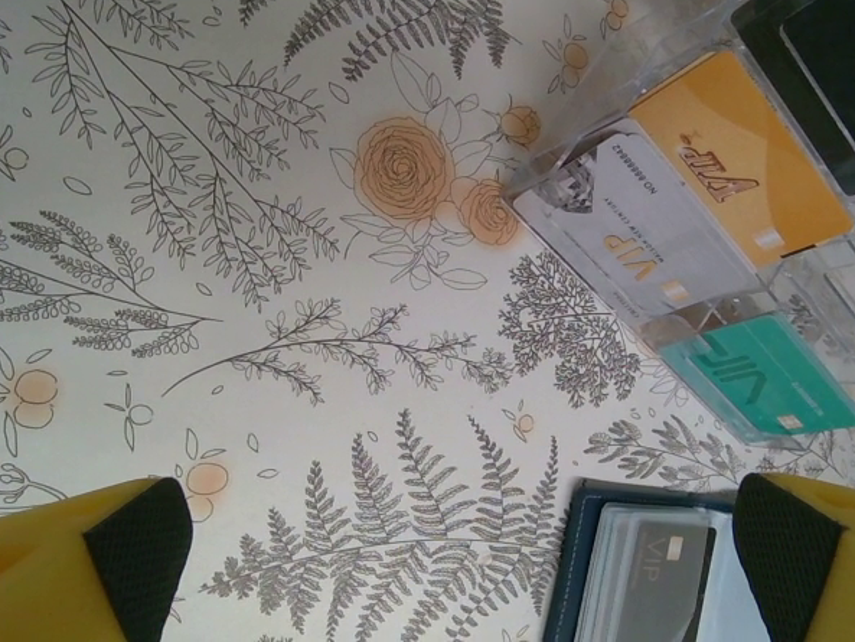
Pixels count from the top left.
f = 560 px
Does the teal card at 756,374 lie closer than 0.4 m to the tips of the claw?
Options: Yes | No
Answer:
Yes
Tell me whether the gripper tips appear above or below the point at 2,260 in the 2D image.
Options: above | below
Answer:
below
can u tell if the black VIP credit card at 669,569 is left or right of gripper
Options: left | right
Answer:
right
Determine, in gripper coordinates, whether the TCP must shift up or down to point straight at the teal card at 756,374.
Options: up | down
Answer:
down
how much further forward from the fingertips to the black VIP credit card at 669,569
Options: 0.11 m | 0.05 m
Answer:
0.11 m
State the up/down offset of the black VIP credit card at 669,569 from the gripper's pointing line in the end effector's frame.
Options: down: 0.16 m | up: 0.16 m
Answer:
down: 0.16 m
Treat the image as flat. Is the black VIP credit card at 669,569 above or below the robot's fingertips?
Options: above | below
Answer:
below
